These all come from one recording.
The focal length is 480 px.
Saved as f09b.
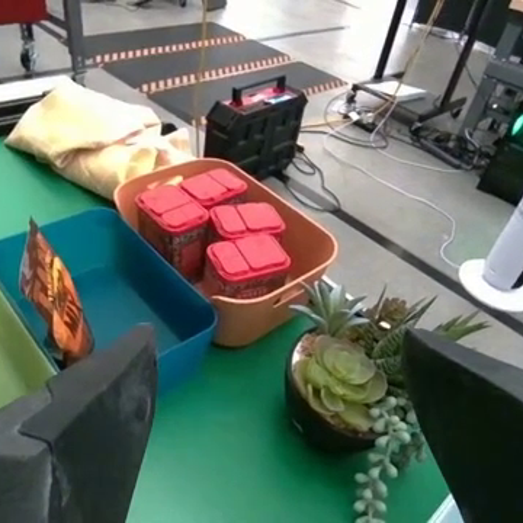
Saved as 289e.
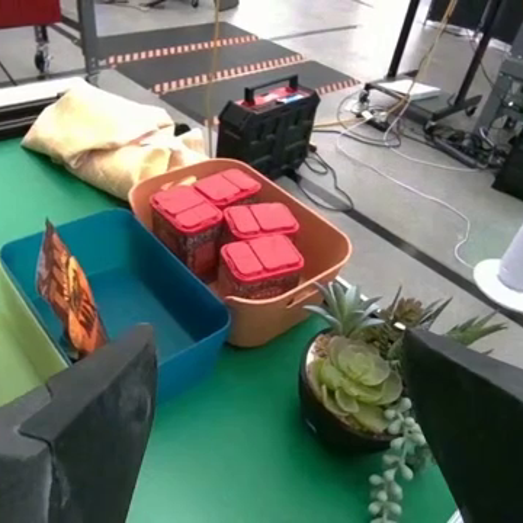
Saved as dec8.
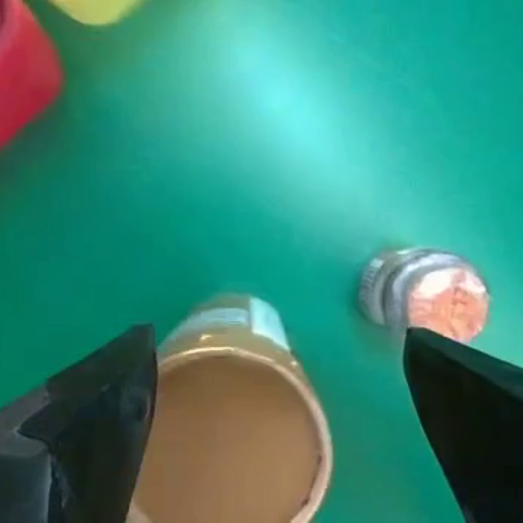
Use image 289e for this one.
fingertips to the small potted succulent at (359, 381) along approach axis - 18.5cm
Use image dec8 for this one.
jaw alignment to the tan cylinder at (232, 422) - left 1.2cm, down 2.0cm
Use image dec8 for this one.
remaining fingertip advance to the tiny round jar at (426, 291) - 5.9cm
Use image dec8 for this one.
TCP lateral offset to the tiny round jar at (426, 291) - right 5.6cm
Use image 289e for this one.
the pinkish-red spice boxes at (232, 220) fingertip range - 33.3cm
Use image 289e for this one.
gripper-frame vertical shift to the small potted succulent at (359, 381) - down 13.6cm
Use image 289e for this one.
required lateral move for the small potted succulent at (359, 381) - right
